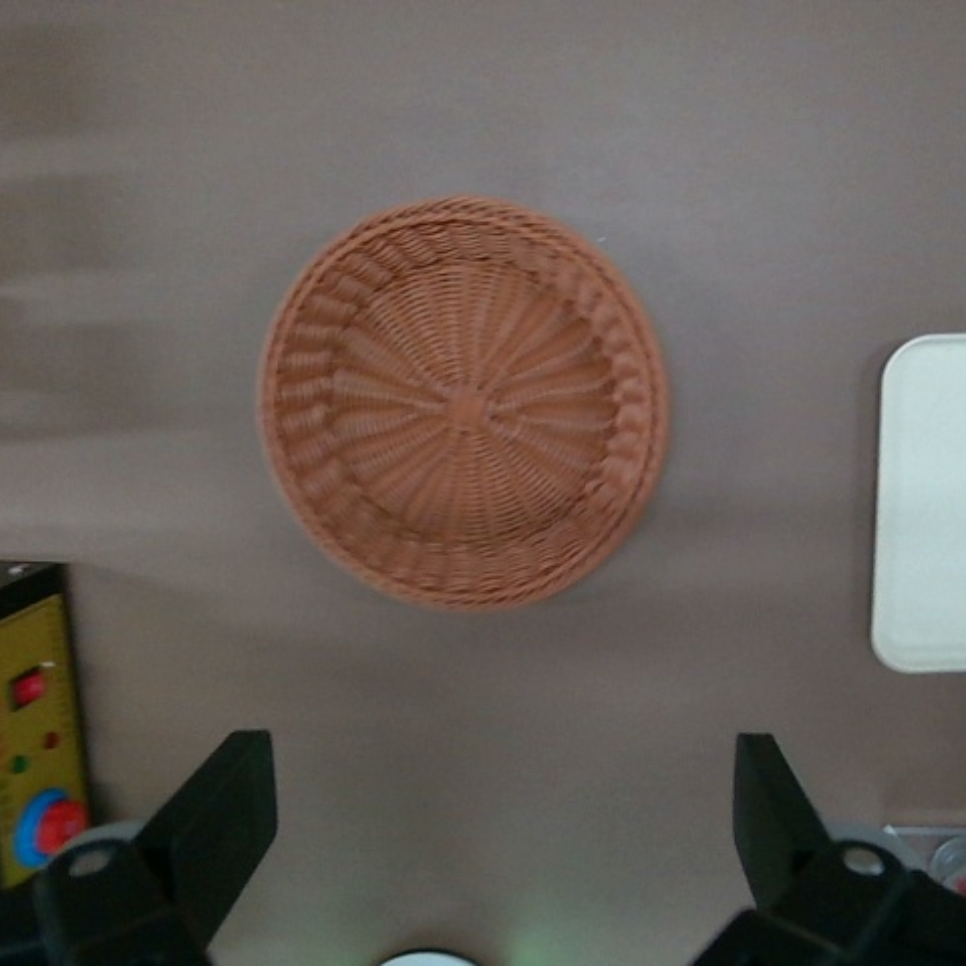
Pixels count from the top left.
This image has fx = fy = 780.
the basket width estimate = 291 mm
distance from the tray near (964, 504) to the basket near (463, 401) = 395 mm
